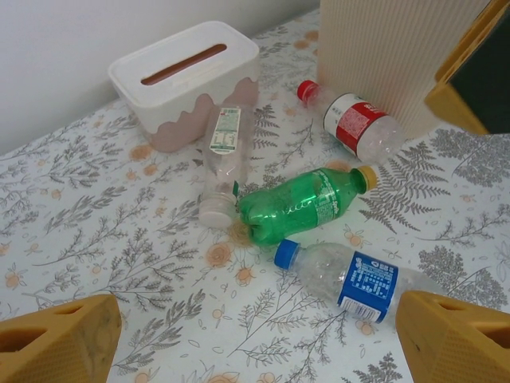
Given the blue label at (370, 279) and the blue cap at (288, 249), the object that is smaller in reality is the blue cap.
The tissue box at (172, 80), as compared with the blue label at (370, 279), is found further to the left in the image.
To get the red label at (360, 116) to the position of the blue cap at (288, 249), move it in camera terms 9.4 cm left, 14.9 cm down and 5.9 cm back.
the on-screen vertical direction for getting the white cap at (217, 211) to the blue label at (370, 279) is down
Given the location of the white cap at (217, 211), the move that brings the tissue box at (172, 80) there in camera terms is 6.4 cm right, 16.5 cm down and 5.6 cm back.
